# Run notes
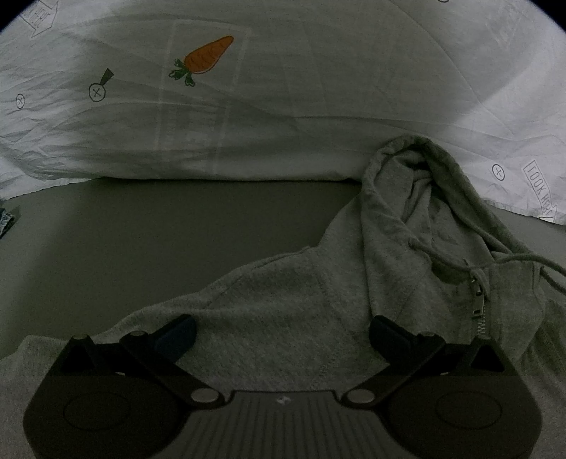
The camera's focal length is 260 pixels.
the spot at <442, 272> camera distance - 15.8 cm
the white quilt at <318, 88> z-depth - 21.4 cm
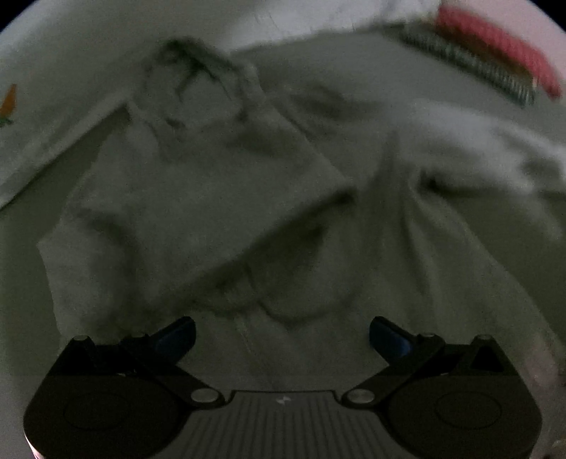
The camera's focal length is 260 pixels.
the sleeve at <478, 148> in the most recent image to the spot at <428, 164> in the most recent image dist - 7.6 cm
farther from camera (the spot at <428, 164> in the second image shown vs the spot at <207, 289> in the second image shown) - the spot at <428, 164> in the second image shown
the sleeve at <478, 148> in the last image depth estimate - 18.8 cm
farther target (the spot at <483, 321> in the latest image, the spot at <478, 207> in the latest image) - the spot at <478, 207> in the latest image
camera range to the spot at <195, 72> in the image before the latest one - 20.1 cm
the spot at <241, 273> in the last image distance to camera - 16.2 cm
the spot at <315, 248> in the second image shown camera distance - 16.4 cm
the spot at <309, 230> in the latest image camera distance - 16.7 cm
